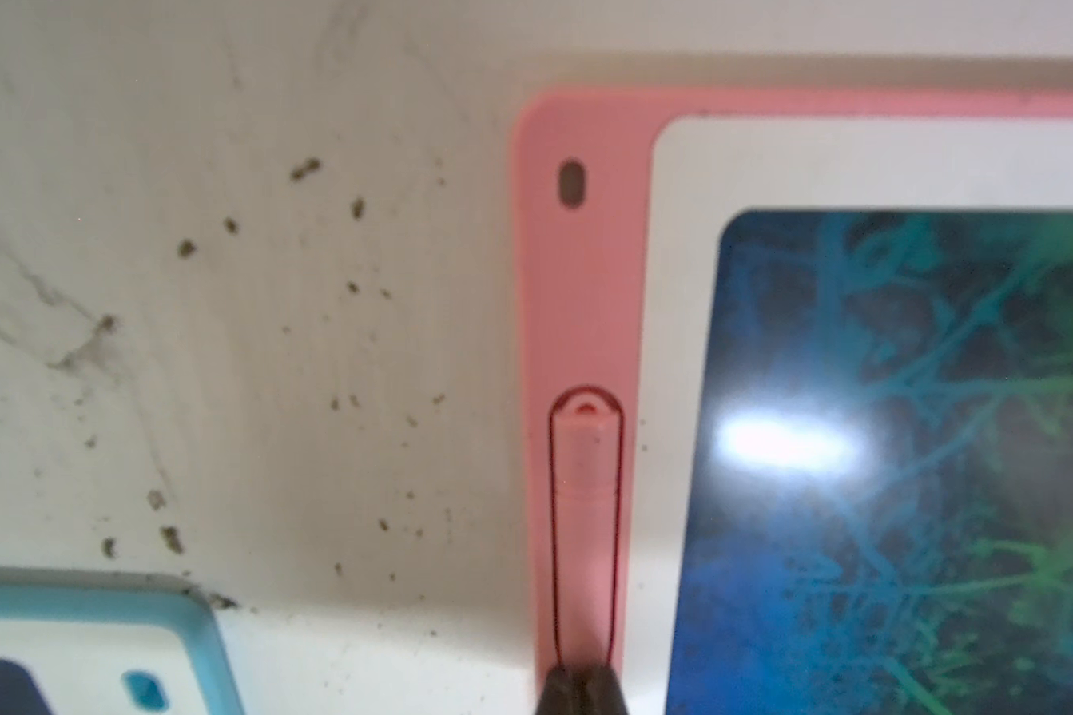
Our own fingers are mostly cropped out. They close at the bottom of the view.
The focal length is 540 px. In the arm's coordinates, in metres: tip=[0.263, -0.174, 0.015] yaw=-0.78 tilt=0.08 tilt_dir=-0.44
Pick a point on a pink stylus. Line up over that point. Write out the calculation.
Pink stylus: at (586, 413)
Spot straight below the gripper: (582, 684)
Offset right in the image ≈ 0.001 m
Offset up in the image ≈ 0.053 m
Image right, in the arm's axes = (cos(yaw), sin(yaw)) = (cos(-0.78), sin(-0.78)) = (0.711, -0.703)
Image up, in the arm's axes = (-sin(yaw), cos(yaw)) = (0.703, 0.711)
Move = offset right * image right + offset up * image up = 0.001 * (0.711, -0.703) + 0.053 * (0.703, 0.711) = (0.038, 0.037) m
Target = tip + move = (0.263, -0.174) + (0.038, 0.037) = (0.301, -0.137) m
Distance to move = sqrt(0.038^2 + 0.037^2) = 0.053 m
Lined up already (within 0.02 m)? 0.053 >= 0.02, so no
